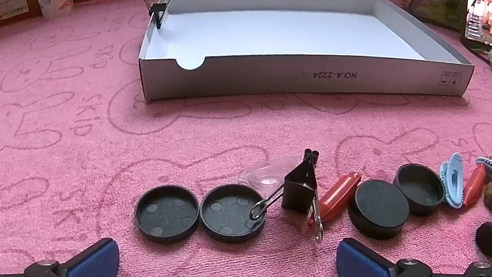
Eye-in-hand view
Prompt: Which direction, right or left, would a camera pan that heads away from the pink cloth at pixel x=21, y=149?
Response: right

Prompt: Tap the black lid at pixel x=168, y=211 on its side farthest from the binder clip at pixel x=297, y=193. Does it scoot right or left as the camera sees it?
Response: right

Prompt: Turn the photo upside down with a half-turn. Is the binder clip then to the right or left of the black lid?
Response: left

